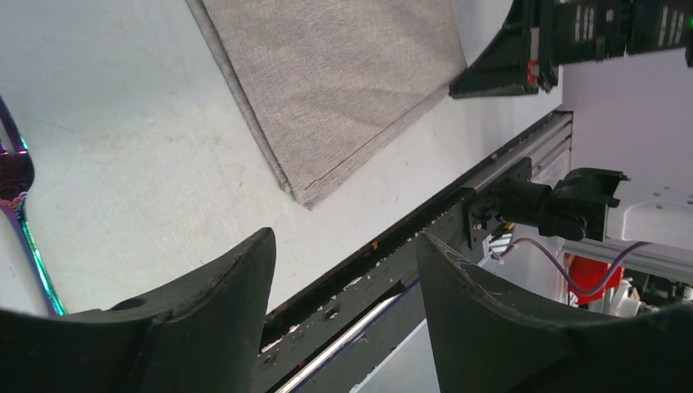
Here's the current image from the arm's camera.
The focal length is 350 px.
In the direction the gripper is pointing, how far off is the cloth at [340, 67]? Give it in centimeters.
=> 19.7
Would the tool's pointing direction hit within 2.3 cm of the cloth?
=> No
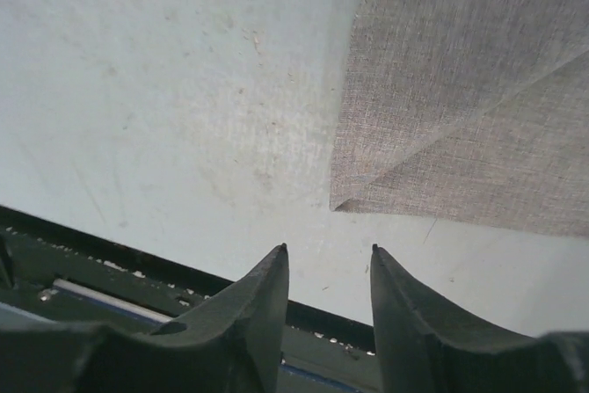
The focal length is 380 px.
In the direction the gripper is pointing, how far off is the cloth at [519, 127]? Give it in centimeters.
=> 7.7
